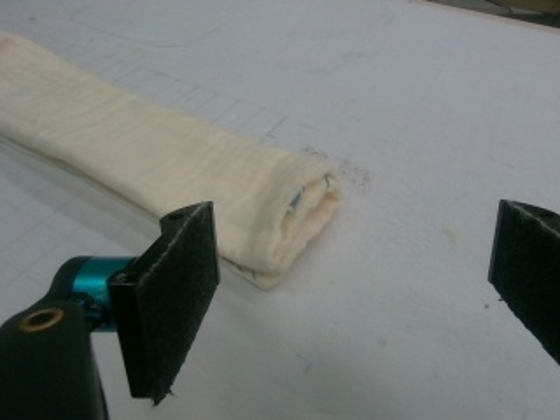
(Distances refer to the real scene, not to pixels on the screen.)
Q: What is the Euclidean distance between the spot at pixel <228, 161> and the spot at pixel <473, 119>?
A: about 6.8 inches
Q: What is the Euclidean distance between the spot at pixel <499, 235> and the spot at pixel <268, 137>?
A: about 6.7 inches
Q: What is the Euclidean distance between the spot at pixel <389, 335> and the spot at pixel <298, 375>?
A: about 1.6 inches
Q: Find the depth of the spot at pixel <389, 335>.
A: about 6.1 inches
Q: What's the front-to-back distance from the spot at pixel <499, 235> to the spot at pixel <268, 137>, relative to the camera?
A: about 5.8 inches
